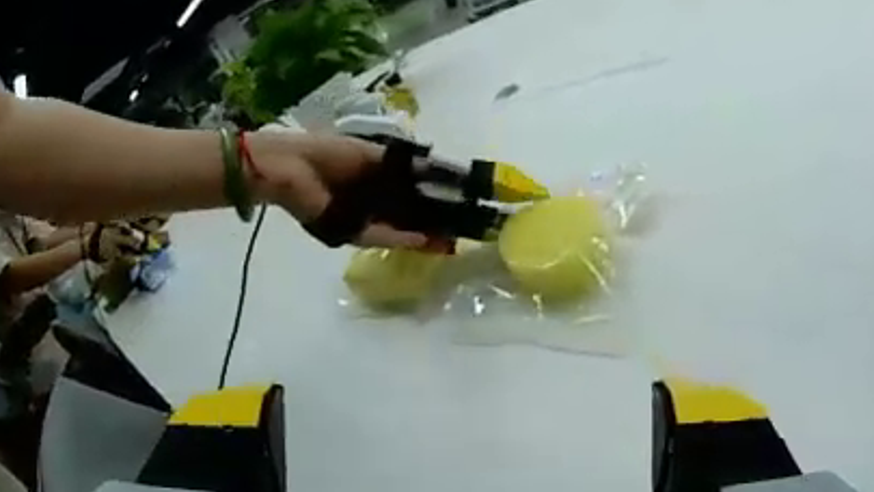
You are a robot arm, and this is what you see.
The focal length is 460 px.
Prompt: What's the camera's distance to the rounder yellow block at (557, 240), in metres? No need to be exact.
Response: 0.31m

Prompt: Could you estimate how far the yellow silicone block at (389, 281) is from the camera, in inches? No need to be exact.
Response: 15in

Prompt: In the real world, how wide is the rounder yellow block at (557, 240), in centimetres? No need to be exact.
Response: 8cm

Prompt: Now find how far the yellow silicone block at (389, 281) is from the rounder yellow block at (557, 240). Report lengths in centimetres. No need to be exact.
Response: 16cm

